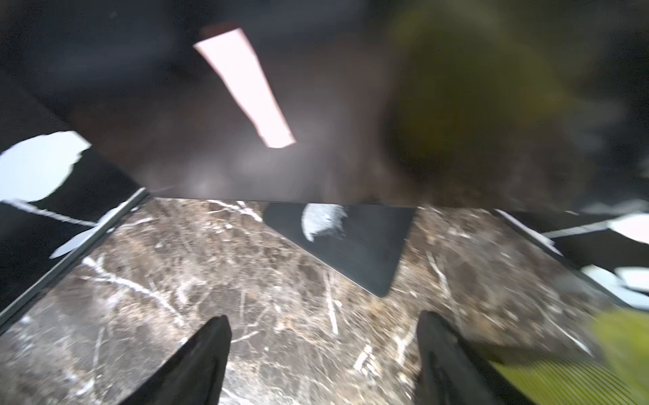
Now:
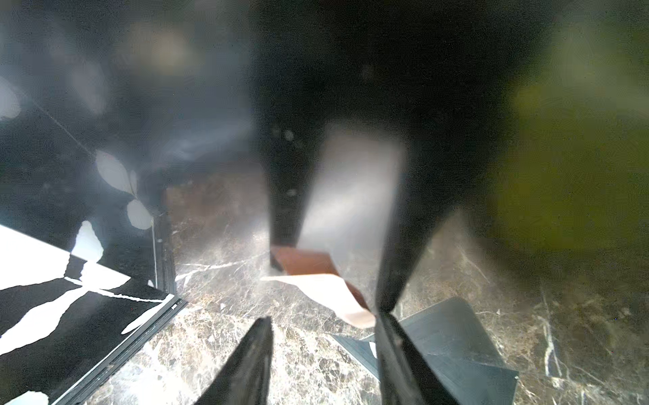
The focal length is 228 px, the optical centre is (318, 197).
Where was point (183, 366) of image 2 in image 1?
[132, 270]
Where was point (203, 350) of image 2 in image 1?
[152, 255]
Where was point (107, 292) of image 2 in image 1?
[28, 204]
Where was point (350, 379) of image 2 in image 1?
[289, 258]
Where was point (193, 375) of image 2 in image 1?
[144, 276]
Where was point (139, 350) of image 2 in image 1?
[78, 265]
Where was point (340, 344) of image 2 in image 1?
[280, 235]
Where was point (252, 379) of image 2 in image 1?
on the gripper
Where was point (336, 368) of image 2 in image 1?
[277, 252]
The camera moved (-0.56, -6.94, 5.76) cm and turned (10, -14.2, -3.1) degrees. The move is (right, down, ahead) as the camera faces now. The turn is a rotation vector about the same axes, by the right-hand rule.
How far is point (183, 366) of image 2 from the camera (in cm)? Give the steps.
Same point in image 1: (132, 270)
Lens distortion: small, but non-square pixels can throw off triangulation
Depth ≈ 31.8 cm
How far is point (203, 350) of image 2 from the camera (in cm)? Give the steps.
Same point in image 1: (152, 255)
Lens distortion: small, but non-square pixels can throw off triangulation
Depth ≈ 32.8 cm
